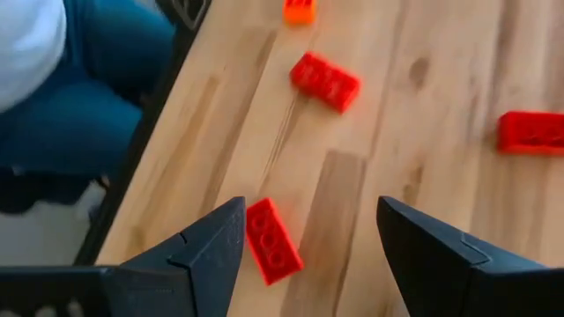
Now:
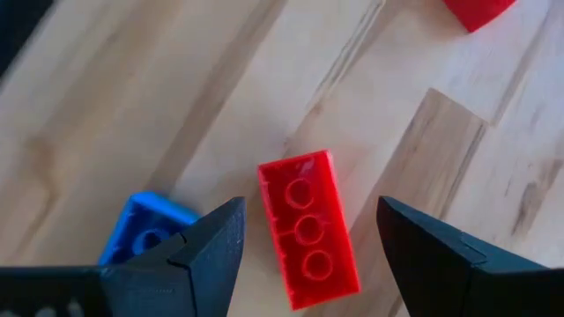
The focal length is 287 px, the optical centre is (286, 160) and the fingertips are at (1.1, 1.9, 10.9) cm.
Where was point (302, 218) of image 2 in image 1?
[263, 235]
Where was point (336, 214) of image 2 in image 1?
[280, 229]
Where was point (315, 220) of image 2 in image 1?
[270, 236]
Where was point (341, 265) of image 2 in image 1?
[288, 256]
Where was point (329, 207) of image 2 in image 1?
[276, 227]
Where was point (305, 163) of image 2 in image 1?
[259, 207]
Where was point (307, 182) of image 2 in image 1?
[262, 216]
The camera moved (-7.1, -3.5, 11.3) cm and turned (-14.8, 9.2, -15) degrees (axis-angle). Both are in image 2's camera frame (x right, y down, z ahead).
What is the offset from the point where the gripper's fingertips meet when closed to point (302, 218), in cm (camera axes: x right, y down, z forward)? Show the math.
Same point in image 1: (263, 235)
Lens distortion: small
Without the rotation = (263, 235) rotated by (14.8, -9.2, 15) degrees = (208, 146)
Disparity in x = 208 - 302 = -94 px
Pixels from centre = 208 - 286 = -78 px
Depth = (focal length · move right - pixels from centre · move ahead) / disparity = (287 · (-7.1) - (-78) · 11.3) / (-94) = (-2037.7 - (-881.4)) / (-94) = -1156.3 / (-94) = 12.3 cm
Right of the camera = (x - centre x) · depth / focal length = (302 - 286) · 12.3 / 287 = 0.7 cm
Down from the camera = (y - centre y) · depth / focal length = (218 - 160) · 12.3 / 287 = 2.5 cm
From the fingertips = (right, down, depth) - fingertips = (0.7, 2.5, 12.3) - (1.1, 1.9, 10.9) = (-0.4, 0.6, 1.4) cm
Between the fingers? maybe
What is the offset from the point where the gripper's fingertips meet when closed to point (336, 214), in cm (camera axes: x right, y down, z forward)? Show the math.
Same point in image 1: (280, 229)
Lens distortion: small
Without the rotation = (280, 229) rotated by (14.8, -9.2, 15) degrees = (226, 145)
Disparity in x = 226 - 336 = -110 px
Pixels from centre = 226 - 286 = -60 px
Depth = (focal length · move right - pixels from centre · move ahead) / disparity = (287 · (-7.1) - (-60) · 11.3) / (-110) = (-2037.7 - (-678)) / (-110) = -1359.7 / (-110) = 12.4 cm
Right of the camera = (x - centre x) · depth / focal length = (336 - 286) · 12.4 / 287 = 2.2 cm
Down from the camera = (y - centre y) · depth / focal length = (214 - 160) · 12.4 / 287 = 2.3 cm
From the fingertips = (right, down, depth) - fingertips = (2.2, 2.3, 12.4) - (1.1, 1.9, 10.9) = (1.1, 0.4, 1.5) cm
Between the fingers? maybe
